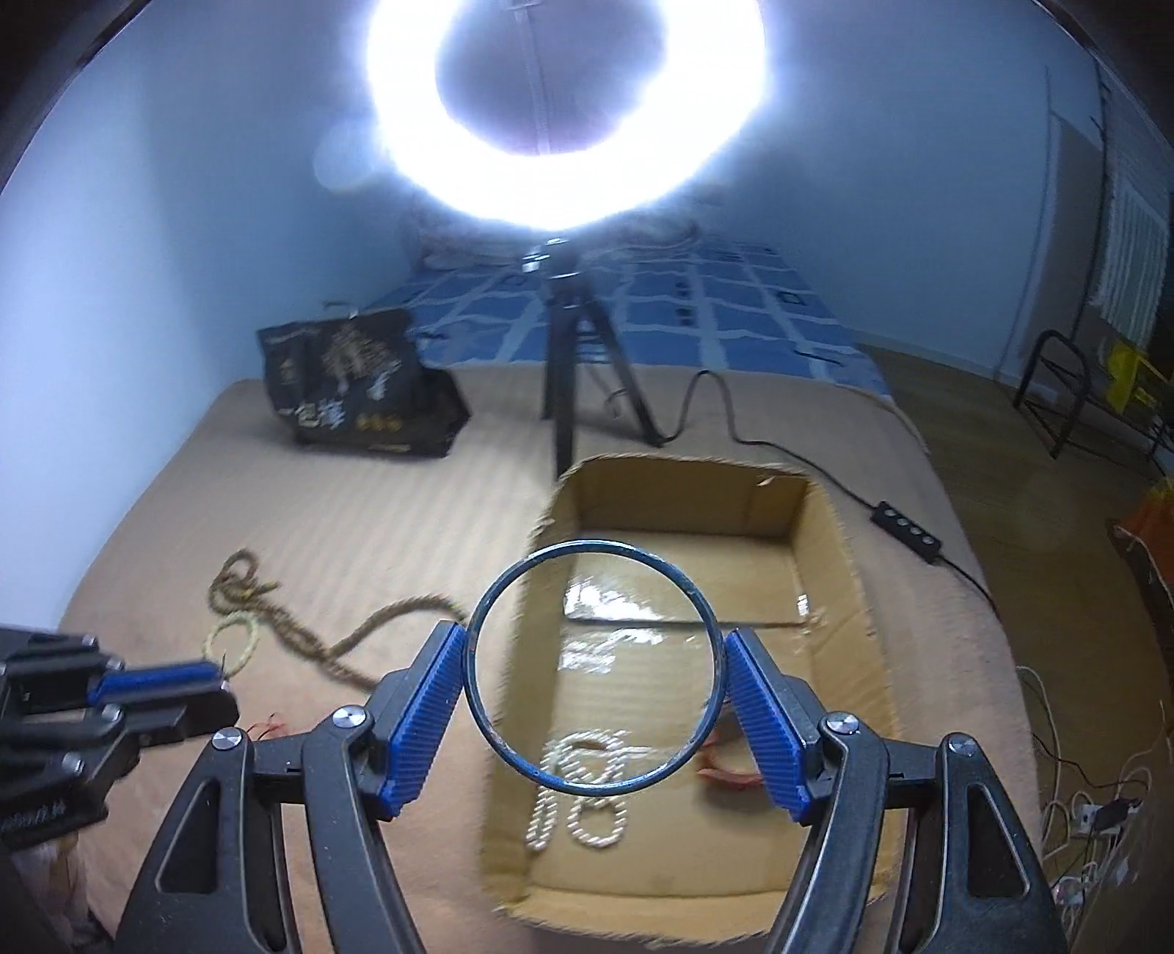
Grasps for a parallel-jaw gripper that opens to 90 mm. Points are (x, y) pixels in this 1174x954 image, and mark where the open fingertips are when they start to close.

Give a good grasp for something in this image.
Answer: [[878, 540], [904, 511]]

